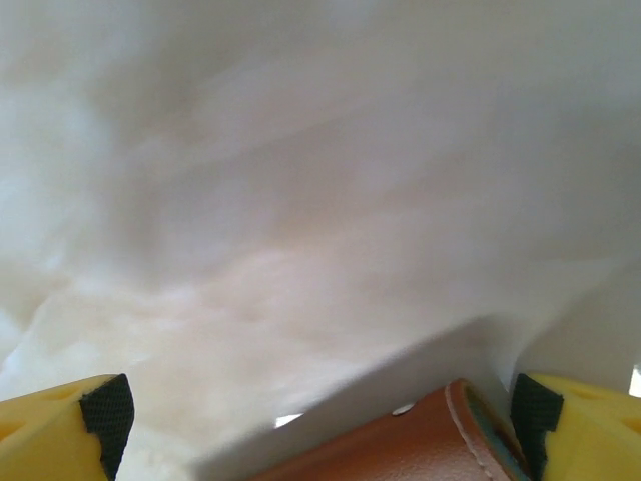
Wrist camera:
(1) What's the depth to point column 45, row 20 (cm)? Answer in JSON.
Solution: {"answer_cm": 10.1}
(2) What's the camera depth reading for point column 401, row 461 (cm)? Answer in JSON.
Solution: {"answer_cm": 9.1}
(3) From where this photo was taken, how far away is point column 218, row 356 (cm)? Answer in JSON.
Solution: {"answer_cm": 11.6}
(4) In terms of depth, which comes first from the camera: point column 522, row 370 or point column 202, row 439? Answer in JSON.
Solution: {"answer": "point column 522, row 370"}
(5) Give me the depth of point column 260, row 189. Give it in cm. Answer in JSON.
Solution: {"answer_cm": 9.7}
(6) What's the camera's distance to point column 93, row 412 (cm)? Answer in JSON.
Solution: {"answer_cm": 8.0}
